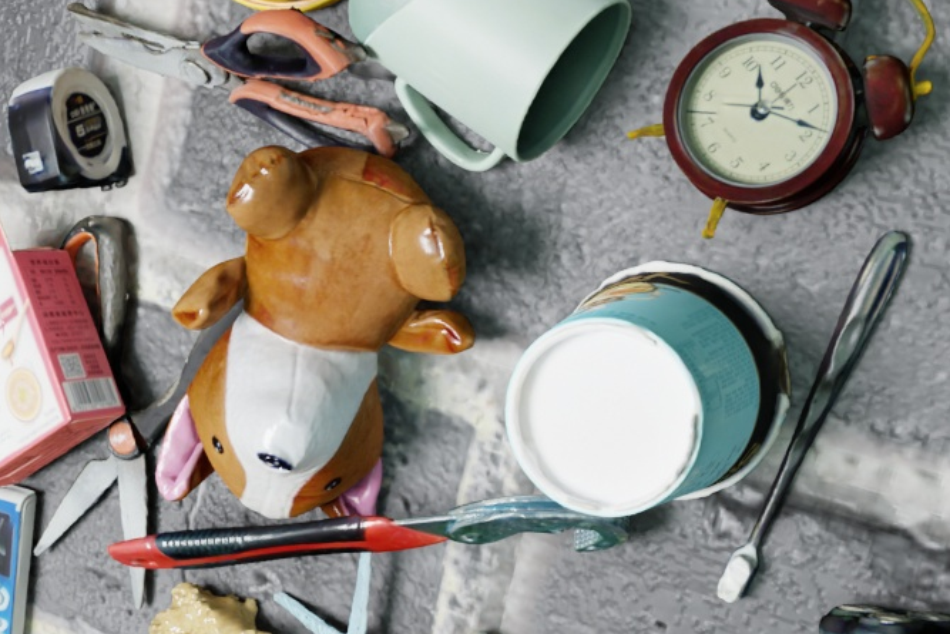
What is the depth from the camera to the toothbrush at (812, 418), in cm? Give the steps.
Edges: (903, 231), (721, 598)
Physical size parallel to the image plane ~ 18.1 cm
Size in the image = sqrt((903 - 721)**2 + (598 - 231)**2) = 410 px
Focal length ~ 1310 px
Distance from the camera = focal length * physical size / size in the image = 1310 * 18.1 / 410 = 57.8 cm
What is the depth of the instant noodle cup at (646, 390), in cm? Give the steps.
Edges: (505, 391), (790, 391)
Physical size parallel to the image plane ~ 12.1 cm
Size in the image = 790 - 505 = 285 px
Distance from the camera = focal length * physical size / size in the image = 1310 * 12.1 / 285 = 55.6 cm
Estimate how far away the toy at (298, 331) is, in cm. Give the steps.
Edges: (324, 145), (326, 513)
Physical size parallel to the image plane ~ 17.8 cm
Size in the image = sqrt((326 - 324)**2 + (513 - 145)**2) = 368 px
Distance from the camera = focal length * physical size / size in the image = 1310 * 17.8 / 368 = 63.4 cm
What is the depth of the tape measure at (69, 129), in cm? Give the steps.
Edges: (8, 130), (127, 130)
Physical size parallel to the image plane ~ 6.5 cm
Size in the image = 127 - 8 = 119 px
Distance from the camera = focal length * physical size / size in the image = 1310 * 6.5 / 119 = 71.6 cm
